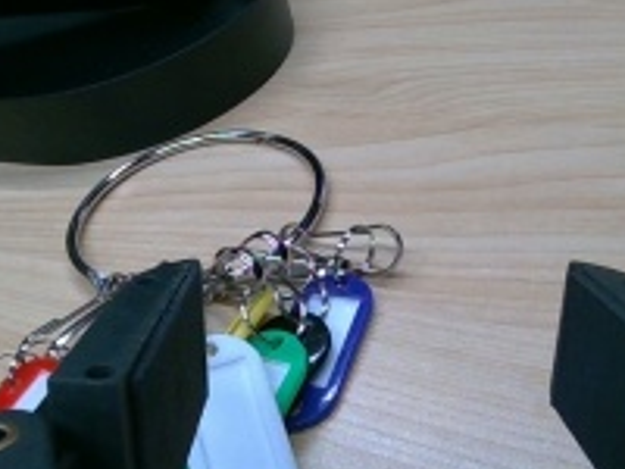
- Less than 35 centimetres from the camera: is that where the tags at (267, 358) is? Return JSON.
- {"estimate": true}
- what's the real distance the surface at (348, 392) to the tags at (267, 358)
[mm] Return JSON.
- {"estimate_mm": 22}
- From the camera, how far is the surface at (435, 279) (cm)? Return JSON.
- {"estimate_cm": 18}
